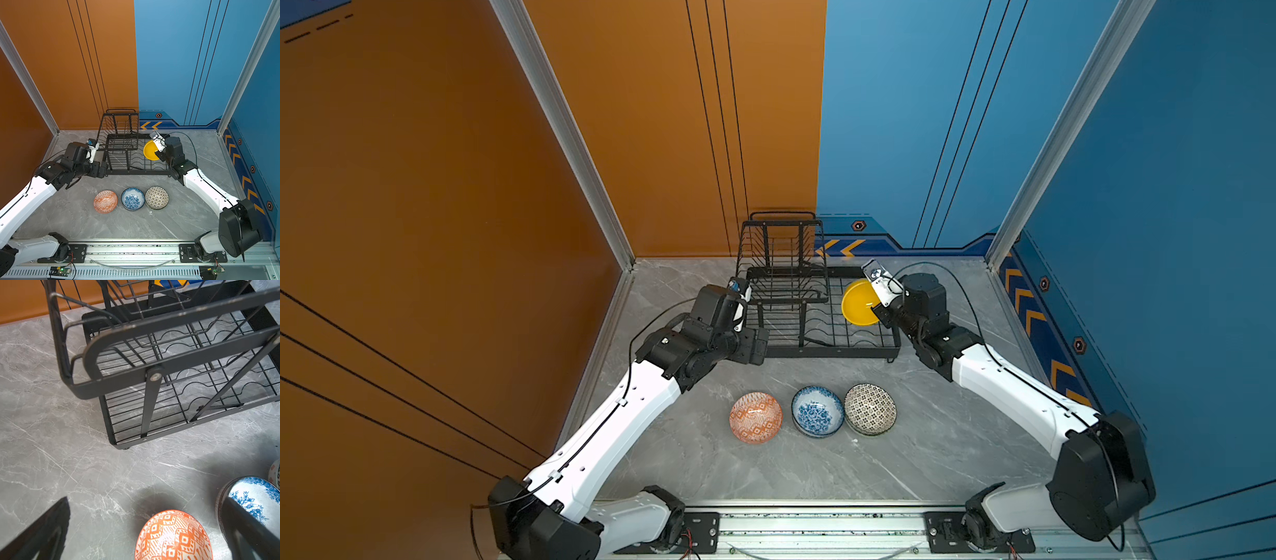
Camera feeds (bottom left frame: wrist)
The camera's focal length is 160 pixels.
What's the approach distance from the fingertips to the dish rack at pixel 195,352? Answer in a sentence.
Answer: Measured along the approach axis, the fingertips are short of the dish rack at pixel 195,352 by 4.4 centimeters.
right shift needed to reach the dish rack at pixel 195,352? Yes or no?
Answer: Yes.
